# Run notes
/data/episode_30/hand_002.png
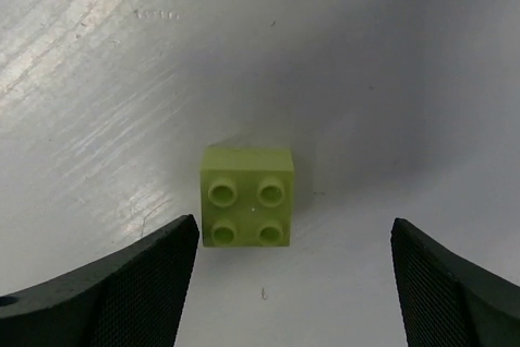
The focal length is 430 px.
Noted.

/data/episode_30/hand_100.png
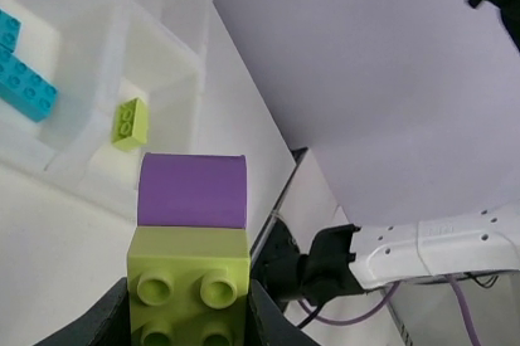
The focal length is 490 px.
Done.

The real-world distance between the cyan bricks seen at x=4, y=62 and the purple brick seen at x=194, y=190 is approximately 0.35 m.
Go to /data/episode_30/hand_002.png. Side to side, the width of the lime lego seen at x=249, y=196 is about 0.03 m.
